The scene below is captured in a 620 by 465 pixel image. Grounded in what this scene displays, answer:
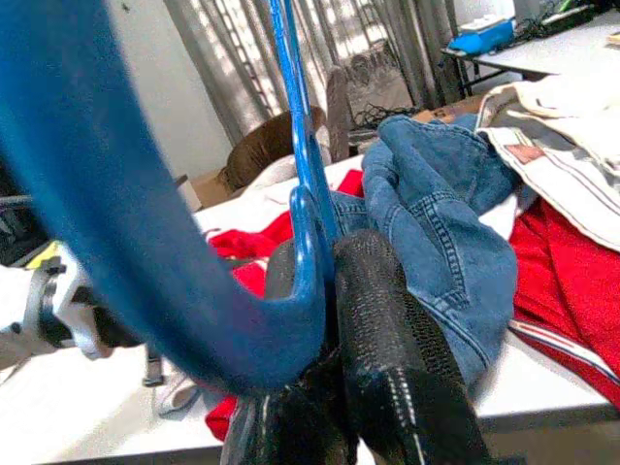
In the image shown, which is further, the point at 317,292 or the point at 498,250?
the point at 498,250

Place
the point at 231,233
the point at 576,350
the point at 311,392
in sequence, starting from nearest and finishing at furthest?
the point at 311,392
the point at 576,350
the point at 231,233

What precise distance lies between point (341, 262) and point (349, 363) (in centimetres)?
2.2

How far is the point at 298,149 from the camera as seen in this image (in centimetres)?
11.1

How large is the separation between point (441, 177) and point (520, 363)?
19.1 centimetres

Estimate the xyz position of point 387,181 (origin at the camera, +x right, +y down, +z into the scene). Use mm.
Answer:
(81, -53, 409)

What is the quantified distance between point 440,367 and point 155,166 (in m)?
0.046

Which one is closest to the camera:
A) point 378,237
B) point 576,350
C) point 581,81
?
point 378,237

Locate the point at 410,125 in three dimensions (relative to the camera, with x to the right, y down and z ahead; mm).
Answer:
(103, -109, 400)

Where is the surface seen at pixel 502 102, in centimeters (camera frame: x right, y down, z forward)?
(19.9, -13.5, 40.5)

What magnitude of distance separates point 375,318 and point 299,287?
13 millimetres

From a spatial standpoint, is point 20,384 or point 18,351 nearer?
point 18,351

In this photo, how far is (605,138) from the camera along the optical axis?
325 millimetres

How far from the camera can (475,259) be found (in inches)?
11.82

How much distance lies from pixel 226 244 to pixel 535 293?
0.409m

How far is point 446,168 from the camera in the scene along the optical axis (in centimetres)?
39.1

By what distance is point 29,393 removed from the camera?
1.604ft

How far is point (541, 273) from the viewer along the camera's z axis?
30.1 cm

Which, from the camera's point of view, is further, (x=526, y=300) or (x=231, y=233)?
(x=231, y=233)

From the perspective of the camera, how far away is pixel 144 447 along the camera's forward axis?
335 mm

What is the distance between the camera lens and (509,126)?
15.59 inches

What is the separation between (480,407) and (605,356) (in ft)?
0.251

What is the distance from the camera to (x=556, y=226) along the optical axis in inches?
12.68
